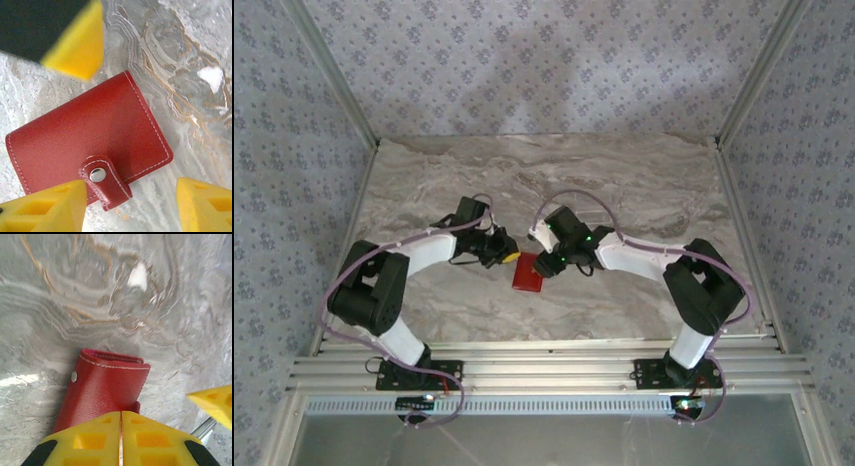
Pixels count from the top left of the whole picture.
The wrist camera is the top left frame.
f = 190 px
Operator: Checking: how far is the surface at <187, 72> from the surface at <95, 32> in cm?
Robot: 9.2 cm.
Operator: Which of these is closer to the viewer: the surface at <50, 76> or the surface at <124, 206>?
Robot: The surface at <124, 206>.
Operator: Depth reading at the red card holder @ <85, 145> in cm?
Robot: 13.3 cm.
